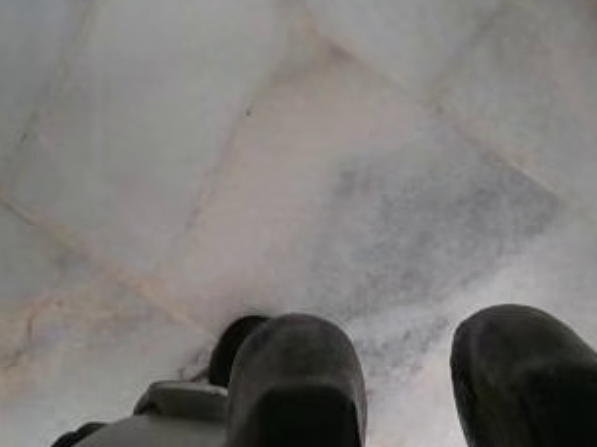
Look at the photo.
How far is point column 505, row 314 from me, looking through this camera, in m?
0.095

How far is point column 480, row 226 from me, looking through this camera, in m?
0.638

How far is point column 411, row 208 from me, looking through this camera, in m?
0.636

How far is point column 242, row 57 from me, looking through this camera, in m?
0.639

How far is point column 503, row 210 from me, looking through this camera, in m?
0.639

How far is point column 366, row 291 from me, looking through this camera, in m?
0.632

